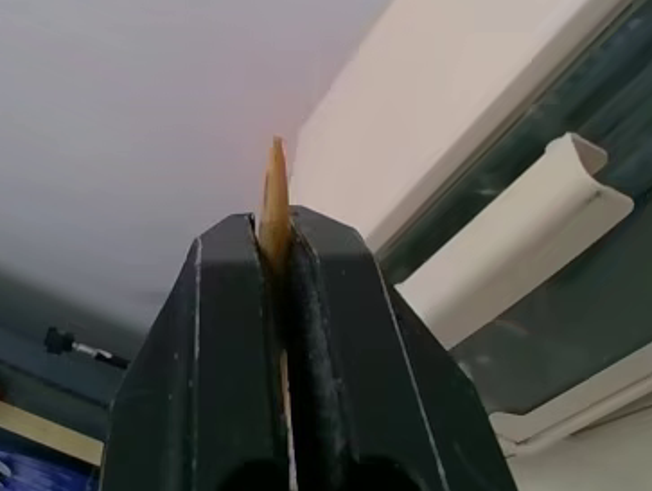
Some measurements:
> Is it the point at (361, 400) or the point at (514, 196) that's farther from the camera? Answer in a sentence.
It's the point at (514, 196).
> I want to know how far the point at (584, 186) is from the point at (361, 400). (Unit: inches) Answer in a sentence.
That's roughly 8 inches.
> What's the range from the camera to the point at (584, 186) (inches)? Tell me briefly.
9 inches or so.
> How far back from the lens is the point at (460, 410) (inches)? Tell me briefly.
3 inches or so.
